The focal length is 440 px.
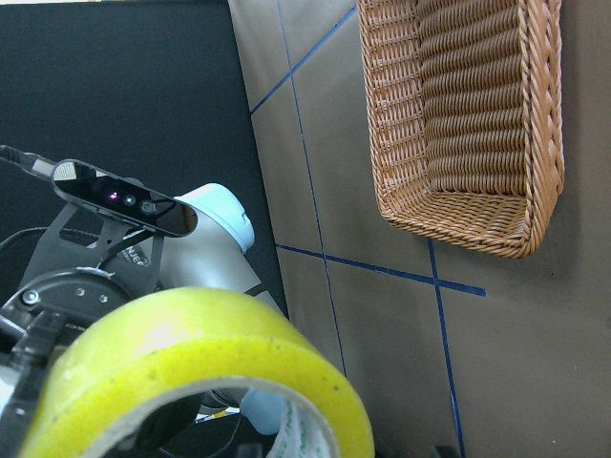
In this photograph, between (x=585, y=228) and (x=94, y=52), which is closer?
(x=585, y=228)

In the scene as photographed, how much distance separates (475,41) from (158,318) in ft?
1.346

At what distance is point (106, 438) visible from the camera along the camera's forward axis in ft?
0.445

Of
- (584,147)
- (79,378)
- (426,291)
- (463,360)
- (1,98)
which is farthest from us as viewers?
(1,98)

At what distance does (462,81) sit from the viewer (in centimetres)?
45.8

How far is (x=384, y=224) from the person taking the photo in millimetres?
696

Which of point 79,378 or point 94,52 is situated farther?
point 94,52

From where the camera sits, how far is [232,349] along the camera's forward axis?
0.146 meters

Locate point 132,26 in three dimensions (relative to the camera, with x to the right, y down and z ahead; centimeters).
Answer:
(-47.6, -55.0, 120.3)

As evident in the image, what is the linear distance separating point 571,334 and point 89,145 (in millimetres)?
1191

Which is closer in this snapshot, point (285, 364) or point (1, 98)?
point (285, 364)

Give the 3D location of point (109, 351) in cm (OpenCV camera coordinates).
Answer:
(-6.5, 4.1, 14.6)

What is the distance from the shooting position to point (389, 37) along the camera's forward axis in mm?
507

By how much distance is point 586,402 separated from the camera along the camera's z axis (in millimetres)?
406

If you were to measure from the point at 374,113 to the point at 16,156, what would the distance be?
371 millimetres

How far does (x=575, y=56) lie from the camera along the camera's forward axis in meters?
0.348

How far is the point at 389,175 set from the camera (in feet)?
1.794

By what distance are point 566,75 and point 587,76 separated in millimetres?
19

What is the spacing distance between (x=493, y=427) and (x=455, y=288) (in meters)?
0.176

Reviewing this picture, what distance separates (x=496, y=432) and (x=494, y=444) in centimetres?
2.0

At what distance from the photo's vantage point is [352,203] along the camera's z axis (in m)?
0.789

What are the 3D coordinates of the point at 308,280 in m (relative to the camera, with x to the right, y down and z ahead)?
(0.005, 0.133, 1.116)

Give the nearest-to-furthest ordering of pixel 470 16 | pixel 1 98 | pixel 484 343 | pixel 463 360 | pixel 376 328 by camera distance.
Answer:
pixel 470 16
pixel 484 343
pixel 463 360
pixel 376 328
pixel 1 98
